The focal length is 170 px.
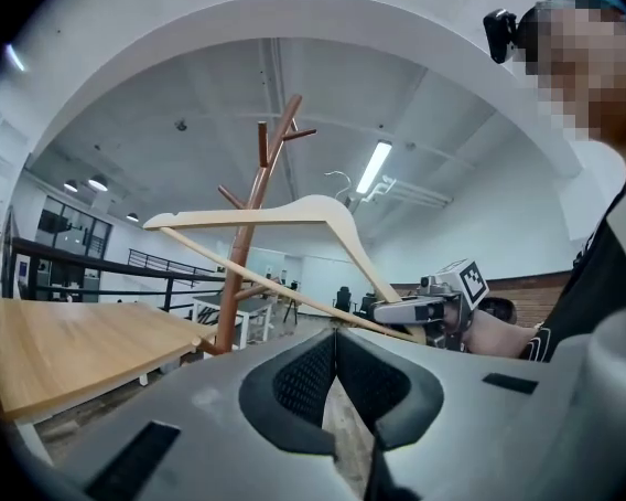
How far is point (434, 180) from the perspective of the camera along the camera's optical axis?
2293mm

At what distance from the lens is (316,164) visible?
3023 millimetres

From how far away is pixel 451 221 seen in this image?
2.153 metres

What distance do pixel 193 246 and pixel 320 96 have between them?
243.8 centimetres

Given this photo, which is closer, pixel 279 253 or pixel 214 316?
pixel 214 316

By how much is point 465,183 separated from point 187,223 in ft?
10.183

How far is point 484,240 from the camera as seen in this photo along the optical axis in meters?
1.505

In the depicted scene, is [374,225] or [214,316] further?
[374,225]

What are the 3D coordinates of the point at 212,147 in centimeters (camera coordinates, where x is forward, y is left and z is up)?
(285.5, 210.9, 208.3)

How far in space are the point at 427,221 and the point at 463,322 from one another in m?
3.400

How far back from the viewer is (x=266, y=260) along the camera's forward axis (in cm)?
567.0

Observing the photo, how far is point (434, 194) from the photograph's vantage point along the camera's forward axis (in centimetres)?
212.7

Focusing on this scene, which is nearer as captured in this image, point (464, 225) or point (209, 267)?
point (464, 225)

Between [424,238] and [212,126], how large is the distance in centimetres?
448.8

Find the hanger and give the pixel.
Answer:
(305, 211)

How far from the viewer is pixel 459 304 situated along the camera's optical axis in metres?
0.175

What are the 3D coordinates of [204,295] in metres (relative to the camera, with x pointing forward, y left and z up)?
(2.191, 1.580, -0.645)

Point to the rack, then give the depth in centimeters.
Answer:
(247, 246), 31.7 centimeters

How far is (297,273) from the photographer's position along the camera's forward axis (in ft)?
18.808
